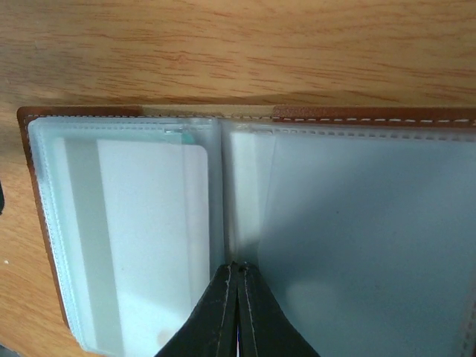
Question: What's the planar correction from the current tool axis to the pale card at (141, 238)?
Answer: 1.2 in to the left and 0.5 in up to line up with the pale card at (141, 238).

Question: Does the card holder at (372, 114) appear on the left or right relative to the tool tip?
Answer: From what I can see, right.

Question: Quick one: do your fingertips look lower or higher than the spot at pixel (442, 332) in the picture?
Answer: The fingertips are higher in the picture.

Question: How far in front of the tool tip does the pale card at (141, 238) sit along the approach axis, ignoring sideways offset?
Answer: 0.2 in in the pointing direction.

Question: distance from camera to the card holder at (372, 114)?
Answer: It's 2.8 in away.

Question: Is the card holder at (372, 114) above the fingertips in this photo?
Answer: Yes.

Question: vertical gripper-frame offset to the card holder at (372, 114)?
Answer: Around 2.2 in up, I think.

